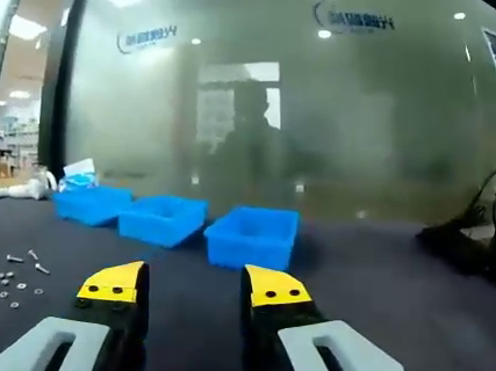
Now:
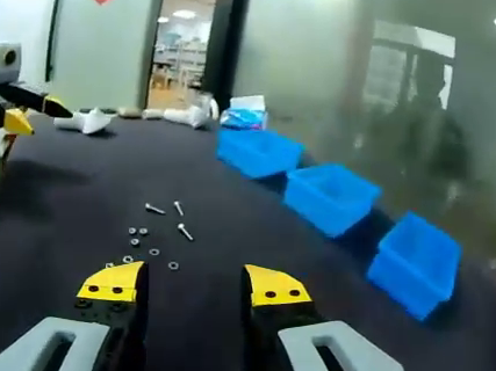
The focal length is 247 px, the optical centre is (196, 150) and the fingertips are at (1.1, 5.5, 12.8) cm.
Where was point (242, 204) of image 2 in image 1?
[87, 242]
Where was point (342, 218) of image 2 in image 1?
[176, 230]
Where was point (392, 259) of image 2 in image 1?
[222, 238]
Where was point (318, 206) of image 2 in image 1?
[152, 227]
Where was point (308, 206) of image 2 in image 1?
[142, 230]
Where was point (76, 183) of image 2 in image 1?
out of view
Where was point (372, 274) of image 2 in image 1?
[213, 258]
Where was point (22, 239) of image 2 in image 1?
out of view
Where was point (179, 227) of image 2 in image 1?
[36, 266]
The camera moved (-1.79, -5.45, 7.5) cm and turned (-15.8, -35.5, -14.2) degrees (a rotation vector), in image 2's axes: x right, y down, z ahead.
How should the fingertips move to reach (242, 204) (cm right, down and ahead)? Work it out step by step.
Same point in image 1: (87, 242)
Lens distortion: too large to triangulate
Depth by eye: about 34.7 cm
Right of the camera: about 6.7 cm
Down from the camera: about 7.9 cm
Offset = (right, down, depth) - fingertips = (6.7, 7.9, 34.7) - (1.1, 5.5, 12.8) = (5.6, 2.4, 21.9) cm
Between the fingers? no
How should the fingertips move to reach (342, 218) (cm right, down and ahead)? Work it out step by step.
Same point in image 1: (176, 230)
Lens distortion: too large to triangulate
Depth by eye: about 27.4 cm
Right of the camera: about 19.1 cm
Down from the camera: about 8.9 cm
Offset = (right, down, depth) - fingertips = (19.1, 8.9, 27.4) - (1.1, 5.5, 12.8) = (18.0, 3.4, 14.6) cm
Between the fingers? no
